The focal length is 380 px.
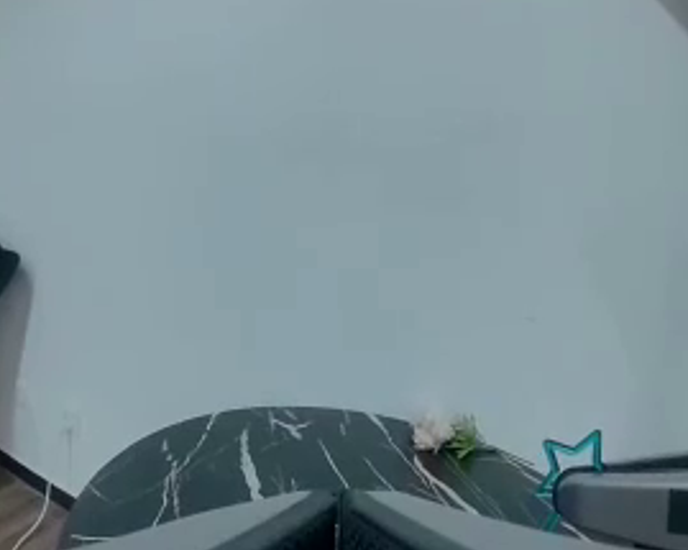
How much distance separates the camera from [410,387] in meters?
0.848

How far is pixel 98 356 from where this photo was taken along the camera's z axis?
102.3 centimetres

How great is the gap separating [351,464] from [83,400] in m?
0.943

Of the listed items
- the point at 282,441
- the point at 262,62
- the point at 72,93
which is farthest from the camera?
the point at 72,93

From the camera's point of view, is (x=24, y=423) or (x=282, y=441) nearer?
(x=282, y=441)

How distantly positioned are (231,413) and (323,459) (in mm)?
218

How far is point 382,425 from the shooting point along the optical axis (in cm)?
79.6

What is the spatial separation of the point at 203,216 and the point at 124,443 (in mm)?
732

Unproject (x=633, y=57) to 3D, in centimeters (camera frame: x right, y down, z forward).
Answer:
(71.6, -55.4, 77.9)

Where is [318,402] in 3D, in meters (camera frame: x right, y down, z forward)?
(-0.061, 0.305, 0.886)

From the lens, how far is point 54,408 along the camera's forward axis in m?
1.066

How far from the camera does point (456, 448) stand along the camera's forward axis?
2.355ft

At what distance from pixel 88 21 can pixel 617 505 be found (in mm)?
1670

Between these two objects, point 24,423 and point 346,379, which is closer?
point 346,379

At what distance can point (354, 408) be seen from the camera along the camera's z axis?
0.874m

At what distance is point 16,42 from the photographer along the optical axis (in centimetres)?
113.1

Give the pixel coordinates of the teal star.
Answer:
[569, 464]

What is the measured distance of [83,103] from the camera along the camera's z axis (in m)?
1.047
